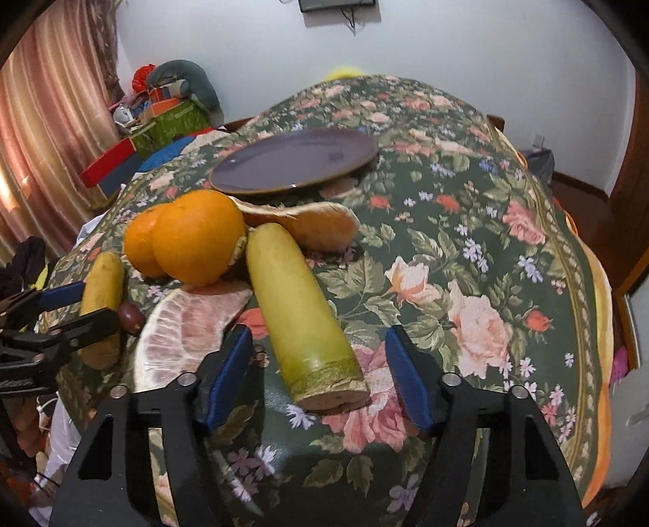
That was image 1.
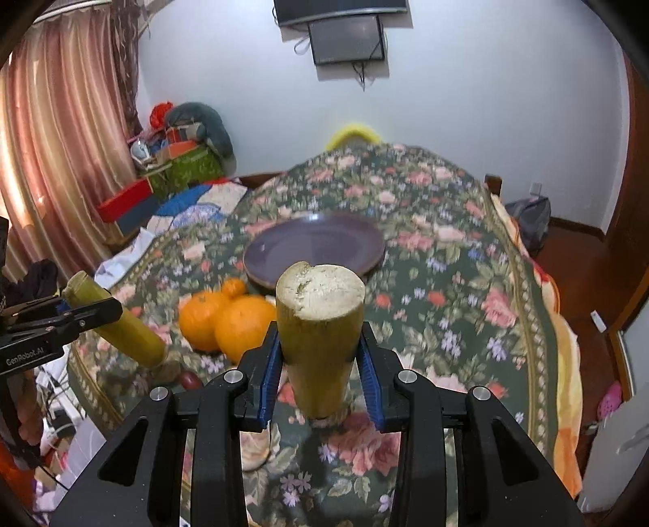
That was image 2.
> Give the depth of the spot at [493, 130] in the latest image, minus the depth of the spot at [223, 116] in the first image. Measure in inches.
-16.7 inches
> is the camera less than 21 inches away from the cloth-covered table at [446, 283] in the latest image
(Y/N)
Y
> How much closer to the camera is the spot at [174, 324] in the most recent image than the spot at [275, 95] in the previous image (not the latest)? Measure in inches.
39.9 inches
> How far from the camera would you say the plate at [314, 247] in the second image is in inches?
14.1 inches
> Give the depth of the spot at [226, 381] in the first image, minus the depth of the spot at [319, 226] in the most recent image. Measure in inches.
-12.7 inches
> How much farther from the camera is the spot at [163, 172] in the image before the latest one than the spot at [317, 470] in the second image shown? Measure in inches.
7.0 inches
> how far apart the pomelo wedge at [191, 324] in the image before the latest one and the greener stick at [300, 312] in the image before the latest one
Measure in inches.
2.6 inches
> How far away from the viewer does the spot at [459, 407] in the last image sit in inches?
2.4 inches
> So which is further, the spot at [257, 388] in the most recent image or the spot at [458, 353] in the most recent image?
The spot at [458, 353] in the most recent image
